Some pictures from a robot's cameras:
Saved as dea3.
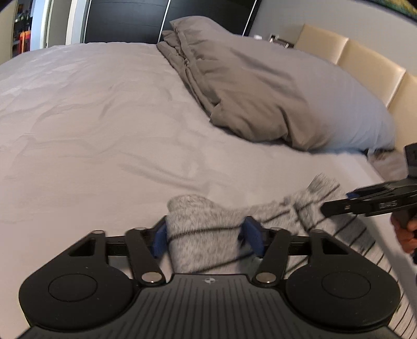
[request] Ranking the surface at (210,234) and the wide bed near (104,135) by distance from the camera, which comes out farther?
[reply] wide bed near (104,135)
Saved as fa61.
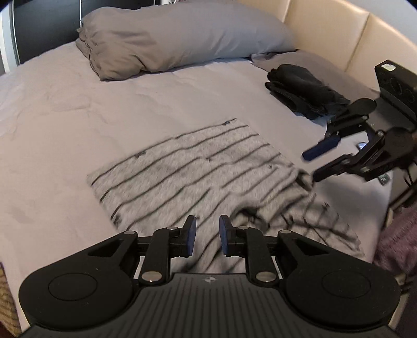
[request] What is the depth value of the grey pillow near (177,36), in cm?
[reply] 52.9
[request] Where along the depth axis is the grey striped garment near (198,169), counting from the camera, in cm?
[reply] 28.8
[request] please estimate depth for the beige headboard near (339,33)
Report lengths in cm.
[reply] 66.7
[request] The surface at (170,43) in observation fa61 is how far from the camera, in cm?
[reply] 52.0
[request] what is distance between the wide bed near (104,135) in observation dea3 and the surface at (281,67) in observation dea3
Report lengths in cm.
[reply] 40.1
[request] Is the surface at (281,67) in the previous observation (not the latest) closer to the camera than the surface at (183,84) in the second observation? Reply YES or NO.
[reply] YES
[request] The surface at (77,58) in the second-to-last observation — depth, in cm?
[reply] 45.4
